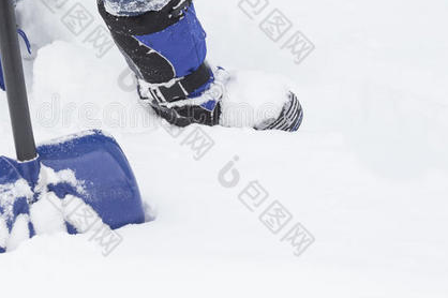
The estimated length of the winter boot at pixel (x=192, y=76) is 0.3 m.
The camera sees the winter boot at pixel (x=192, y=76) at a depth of 1.5 m.
